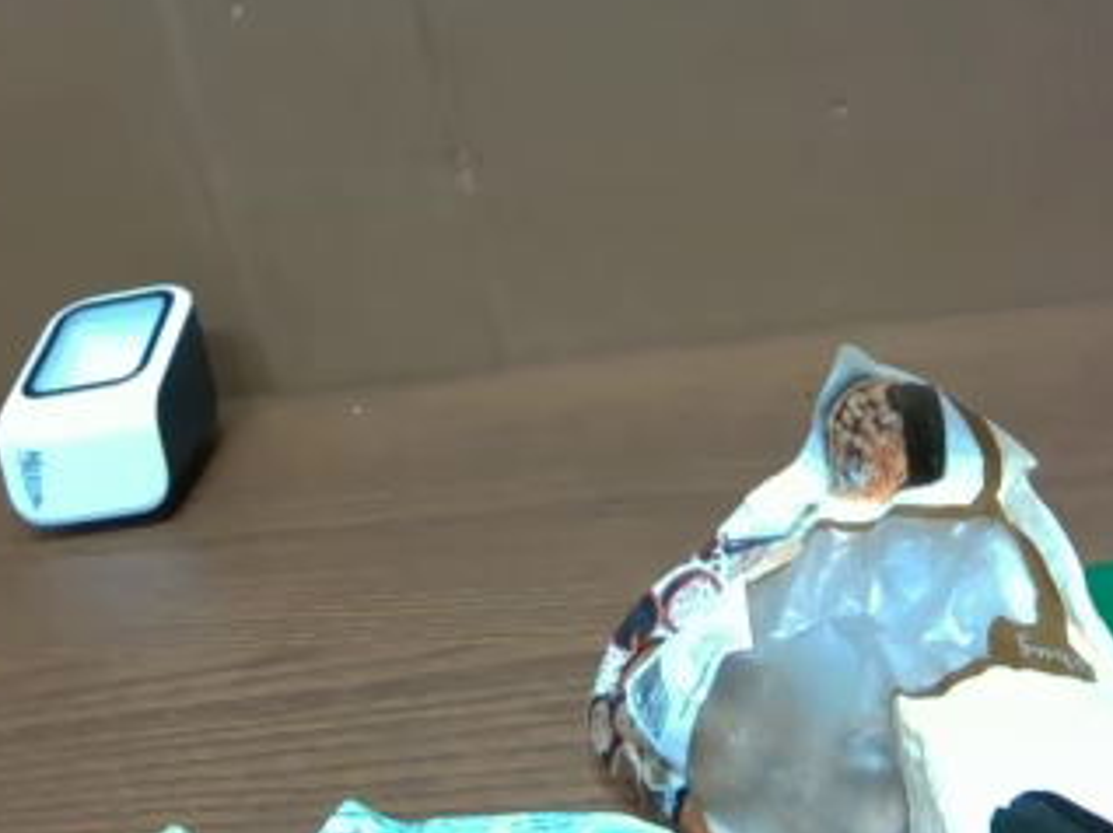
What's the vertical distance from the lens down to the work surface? 25.4 cm
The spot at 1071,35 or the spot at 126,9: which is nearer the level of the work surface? The spot at 1071,35
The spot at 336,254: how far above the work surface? 7.8 cm
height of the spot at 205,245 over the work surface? 9.6 cm
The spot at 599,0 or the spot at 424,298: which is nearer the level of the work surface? The spot at 424,298
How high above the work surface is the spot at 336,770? 0.0 cm
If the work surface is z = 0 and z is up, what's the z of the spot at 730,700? 6.0 cm
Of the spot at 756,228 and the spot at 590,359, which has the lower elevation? The spot at 590,359
